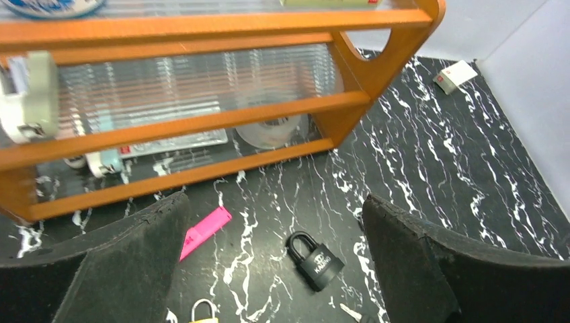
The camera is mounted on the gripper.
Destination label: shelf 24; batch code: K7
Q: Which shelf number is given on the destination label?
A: Shelf 24
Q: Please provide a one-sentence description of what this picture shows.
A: A wooden-framed rack with clear bins holding various items stands on a black surface with white marbling, where a black padlock, a pink object and a few other small items lie in front of the dark gripper fingers.
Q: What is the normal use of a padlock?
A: Securing something against unauthorised opening
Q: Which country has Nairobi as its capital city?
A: Kenya
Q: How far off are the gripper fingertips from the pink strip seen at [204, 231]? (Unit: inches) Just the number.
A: 12.2
